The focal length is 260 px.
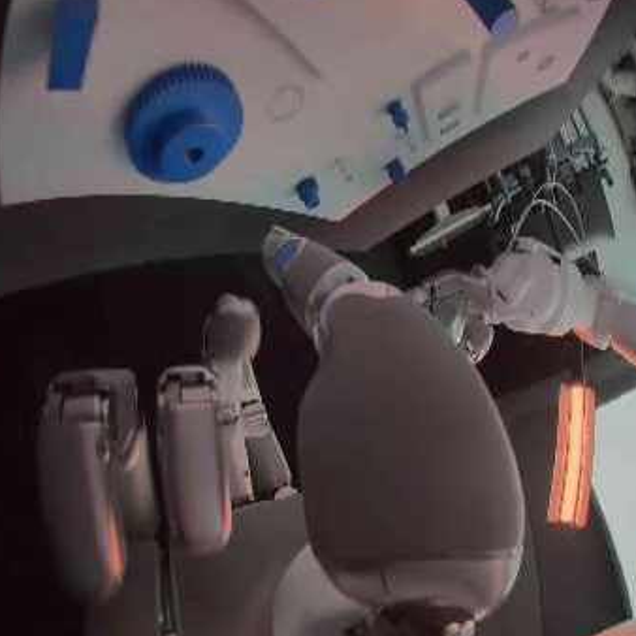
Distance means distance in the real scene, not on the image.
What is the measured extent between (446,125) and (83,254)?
36.5cm

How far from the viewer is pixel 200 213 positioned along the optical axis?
0.715ft

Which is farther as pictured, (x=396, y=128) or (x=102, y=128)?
(x=396, y=128)

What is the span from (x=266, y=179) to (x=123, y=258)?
0.147 meters

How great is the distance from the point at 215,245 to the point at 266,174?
4.63 inches

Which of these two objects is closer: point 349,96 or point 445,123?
point 349,96

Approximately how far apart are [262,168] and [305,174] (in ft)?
0.180

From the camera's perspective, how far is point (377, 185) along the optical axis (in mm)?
343

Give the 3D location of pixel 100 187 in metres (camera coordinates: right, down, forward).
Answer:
(-0.126, -0.067, 0.111)

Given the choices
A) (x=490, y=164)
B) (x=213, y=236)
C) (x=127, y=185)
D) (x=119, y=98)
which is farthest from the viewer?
(x=490, y=164)

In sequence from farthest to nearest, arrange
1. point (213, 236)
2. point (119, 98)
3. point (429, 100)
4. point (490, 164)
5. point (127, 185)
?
point (490, 164), point (213, 236), point (429, 100), point (127, 185), point (119, 98)

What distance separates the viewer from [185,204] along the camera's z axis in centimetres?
19.3

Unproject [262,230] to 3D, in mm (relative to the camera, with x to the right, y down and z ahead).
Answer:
(-70, -91, 319)

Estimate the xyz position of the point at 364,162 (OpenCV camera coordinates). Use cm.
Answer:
(5.2, -13.8, 26.6)

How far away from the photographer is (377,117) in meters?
0.198

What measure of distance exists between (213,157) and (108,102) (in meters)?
0.060

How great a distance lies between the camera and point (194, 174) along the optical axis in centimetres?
12.5

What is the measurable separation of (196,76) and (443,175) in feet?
1.525

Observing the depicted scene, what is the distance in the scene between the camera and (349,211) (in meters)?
0.395

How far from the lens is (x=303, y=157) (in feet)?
0.686

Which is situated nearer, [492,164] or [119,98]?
[119,98]

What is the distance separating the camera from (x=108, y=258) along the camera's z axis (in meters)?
0.181

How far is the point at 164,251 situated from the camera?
23.2cm
